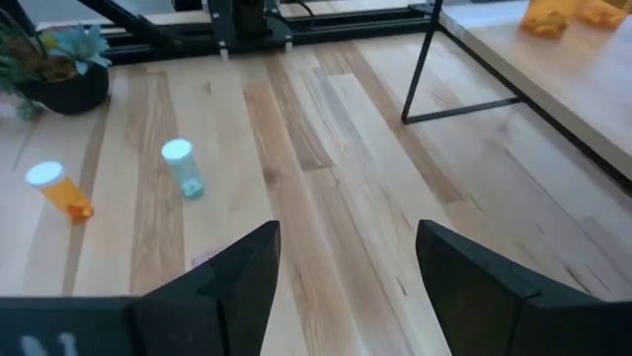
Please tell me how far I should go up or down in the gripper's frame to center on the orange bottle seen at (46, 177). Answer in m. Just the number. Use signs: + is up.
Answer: -0.037
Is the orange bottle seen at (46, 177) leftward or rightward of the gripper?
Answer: left
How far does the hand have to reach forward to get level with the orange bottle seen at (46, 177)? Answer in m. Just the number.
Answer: 0.155
